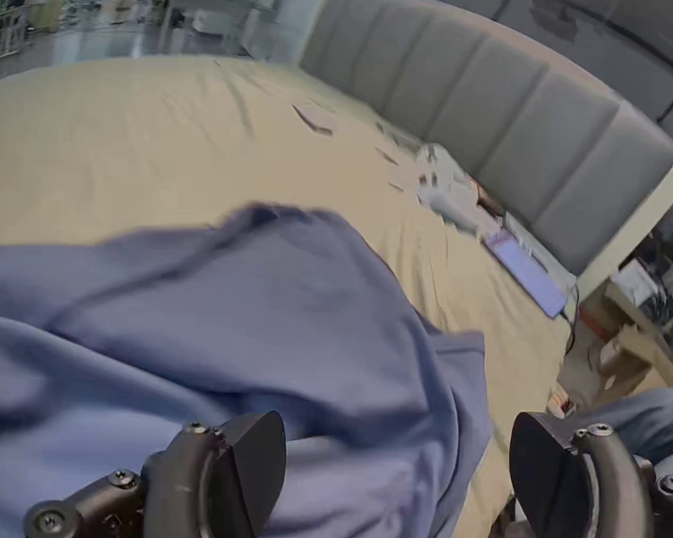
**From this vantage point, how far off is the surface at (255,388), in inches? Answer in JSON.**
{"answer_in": 4.8}

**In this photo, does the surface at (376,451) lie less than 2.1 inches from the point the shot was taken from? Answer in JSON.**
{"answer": false}

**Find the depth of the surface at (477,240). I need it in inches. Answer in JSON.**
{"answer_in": 16.2}

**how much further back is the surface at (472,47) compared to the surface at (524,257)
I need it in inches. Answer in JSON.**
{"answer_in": 3.8}

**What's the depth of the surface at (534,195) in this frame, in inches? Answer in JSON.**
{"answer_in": 19.9}

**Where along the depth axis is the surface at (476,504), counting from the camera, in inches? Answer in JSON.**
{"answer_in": 5.4}

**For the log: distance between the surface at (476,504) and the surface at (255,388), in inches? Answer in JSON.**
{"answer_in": 6.0}

